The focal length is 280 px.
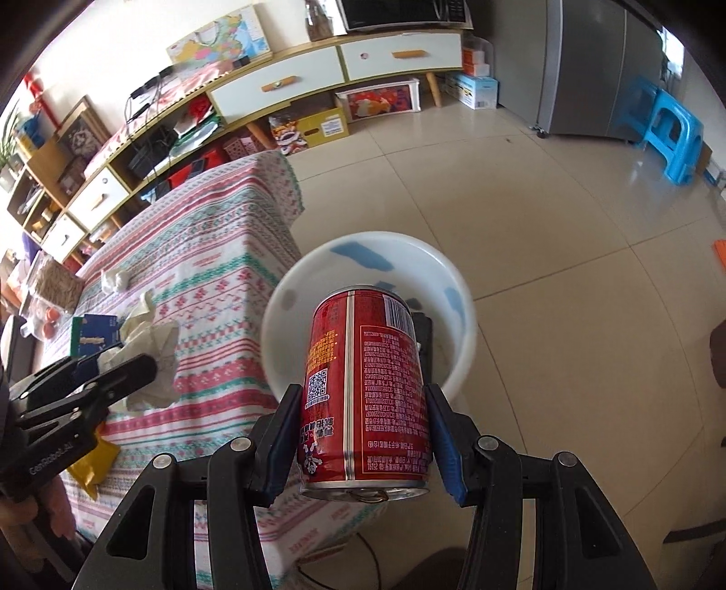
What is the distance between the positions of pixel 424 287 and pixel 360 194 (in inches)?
21.49

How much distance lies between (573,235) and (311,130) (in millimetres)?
916

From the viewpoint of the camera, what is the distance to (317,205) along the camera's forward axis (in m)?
0.739

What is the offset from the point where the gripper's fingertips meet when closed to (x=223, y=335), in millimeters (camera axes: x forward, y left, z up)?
(106, 133, 22)

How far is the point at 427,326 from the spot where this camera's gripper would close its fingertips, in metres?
0.204

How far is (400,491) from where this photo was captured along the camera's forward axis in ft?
0.258

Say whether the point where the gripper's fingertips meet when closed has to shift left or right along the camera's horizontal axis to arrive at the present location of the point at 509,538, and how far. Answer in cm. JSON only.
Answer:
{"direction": "right", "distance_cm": 3.1}

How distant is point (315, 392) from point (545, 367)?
516 millimetres

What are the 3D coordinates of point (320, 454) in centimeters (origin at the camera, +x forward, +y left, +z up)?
(8.1, 1.4, -4.3)

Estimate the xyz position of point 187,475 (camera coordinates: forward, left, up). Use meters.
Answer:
(0.061, 0.053, -0.047)

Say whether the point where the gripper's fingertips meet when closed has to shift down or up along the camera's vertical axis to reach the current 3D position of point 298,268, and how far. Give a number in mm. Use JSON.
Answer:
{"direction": "up", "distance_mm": 85}

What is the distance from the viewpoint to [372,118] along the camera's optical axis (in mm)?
938

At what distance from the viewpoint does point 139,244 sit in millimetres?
342

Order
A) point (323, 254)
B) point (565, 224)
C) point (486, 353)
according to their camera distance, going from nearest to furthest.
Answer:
point (323, 254) < point (486, 353) < point (565, 224)

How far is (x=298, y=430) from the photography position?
0.097 m

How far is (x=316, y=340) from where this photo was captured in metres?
0.113

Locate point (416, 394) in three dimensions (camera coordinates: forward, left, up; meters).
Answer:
(0.097, -0.018, -0.027)

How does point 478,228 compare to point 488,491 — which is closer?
point 488,491

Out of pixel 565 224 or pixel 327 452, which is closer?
pixel 327 452

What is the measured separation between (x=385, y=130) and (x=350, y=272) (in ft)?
2.907

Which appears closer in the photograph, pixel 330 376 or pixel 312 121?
pixel 330 376

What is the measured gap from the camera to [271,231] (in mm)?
345

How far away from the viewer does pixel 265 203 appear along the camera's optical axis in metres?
0.348

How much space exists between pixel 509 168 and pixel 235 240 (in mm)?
815

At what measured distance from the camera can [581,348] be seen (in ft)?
1.475

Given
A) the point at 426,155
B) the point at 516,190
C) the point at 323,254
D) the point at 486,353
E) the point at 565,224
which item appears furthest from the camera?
the point at 426,155

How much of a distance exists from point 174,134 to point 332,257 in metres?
1.239
